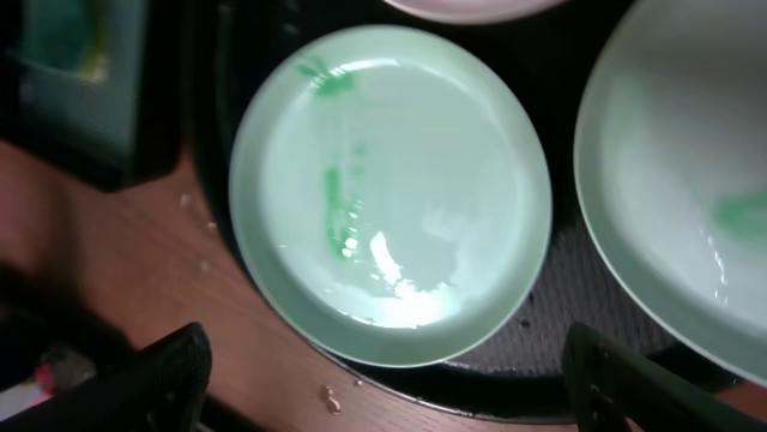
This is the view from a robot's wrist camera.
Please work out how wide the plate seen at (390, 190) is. Something like 19.2cm.
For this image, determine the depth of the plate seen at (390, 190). Somewhere near 22.8cm.
